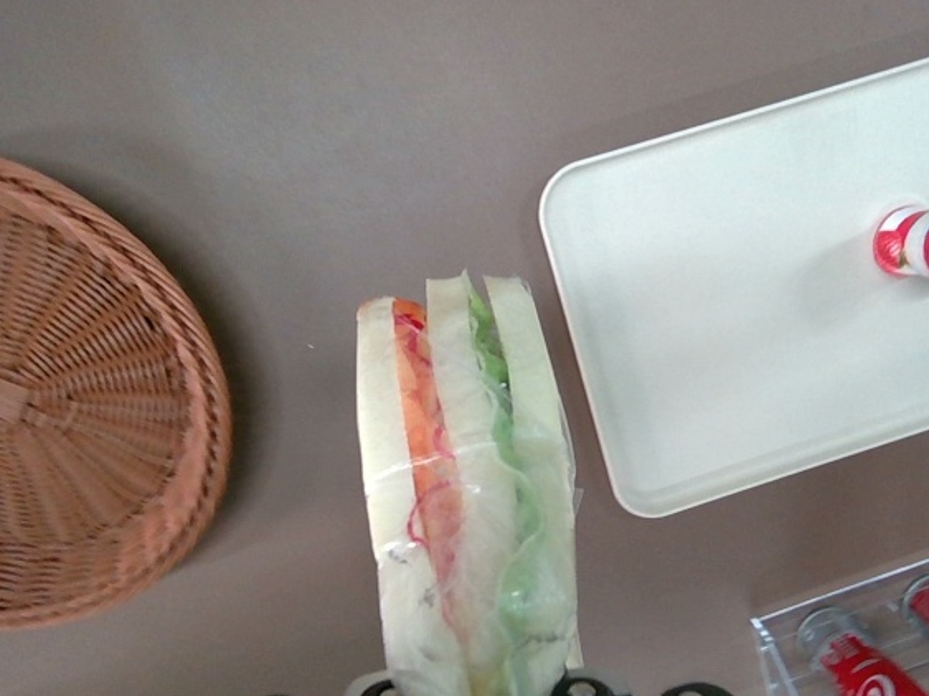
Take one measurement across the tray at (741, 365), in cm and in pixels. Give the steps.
True size ≈ 26.8 cm
Edge pixels: (785, 101), (887, 442)
Size in the image = √((887 − 785)² + (442 − 101)²) = 356 px
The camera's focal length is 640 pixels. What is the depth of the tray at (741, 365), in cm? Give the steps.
Depth = focal length × true size / size in the image = 640 × 26.8 / 356 = 48.2 cm
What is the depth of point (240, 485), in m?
0.454
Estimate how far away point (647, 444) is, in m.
0.480
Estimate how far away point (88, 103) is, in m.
0.381
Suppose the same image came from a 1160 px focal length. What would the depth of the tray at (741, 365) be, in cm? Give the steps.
Depth = focal length × true size / size in the image = 1160 × 26.8 / 356 = 87.3 cm
